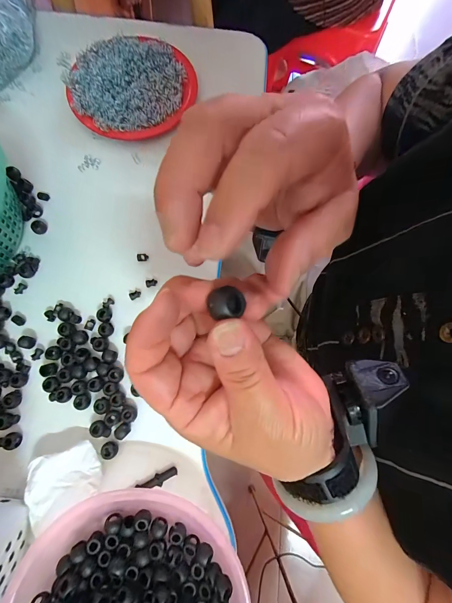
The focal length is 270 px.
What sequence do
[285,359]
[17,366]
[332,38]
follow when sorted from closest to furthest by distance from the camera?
1. [285,359]
2. [17,366]
3. [332,38]

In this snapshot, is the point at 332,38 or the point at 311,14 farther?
the point at 332,38

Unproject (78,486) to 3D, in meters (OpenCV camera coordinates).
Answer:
(-0.134, 0.168, 0.242)

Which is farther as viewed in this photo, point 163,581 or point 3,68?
point 3,68

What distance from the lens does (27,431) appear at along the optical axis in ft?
0.87

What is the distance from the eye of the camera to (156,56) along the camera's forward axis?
0.36m

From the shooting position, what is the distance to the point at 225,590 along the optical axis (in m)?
0.22

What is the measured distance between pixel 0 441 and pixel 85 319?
5.38 inches

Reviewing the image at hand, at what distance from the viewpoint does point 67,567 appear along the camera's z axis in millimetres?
226

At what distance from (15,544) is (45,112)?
1.526 feet

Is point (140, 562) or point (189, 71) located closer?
point (140, 562)

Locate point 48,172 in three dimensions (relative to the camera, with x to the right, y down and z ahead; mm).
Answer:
(-219, -159, 329)

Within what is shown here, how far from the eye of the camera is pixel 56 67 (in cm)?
36.4

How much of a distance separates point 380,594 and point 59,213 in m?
0.45

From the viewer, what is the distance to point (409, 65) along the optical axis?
264 millimetres

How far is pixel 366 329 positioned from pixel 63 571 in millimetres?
328

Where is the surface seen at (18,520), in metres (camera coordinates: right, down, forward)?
(-0.177, 0.186, 0.227)

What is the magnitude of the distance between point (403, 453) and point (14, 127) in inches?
21.01

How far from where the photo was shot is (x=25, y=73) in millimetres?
359

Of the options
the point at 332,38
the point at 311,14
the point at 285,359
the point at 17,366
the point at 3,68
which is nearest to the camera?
the point at 285,359

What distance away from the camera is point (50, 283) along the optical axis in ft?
0.99

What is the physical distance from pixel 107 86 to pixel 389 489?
1.672ft

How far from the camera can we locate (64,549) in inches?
9.13
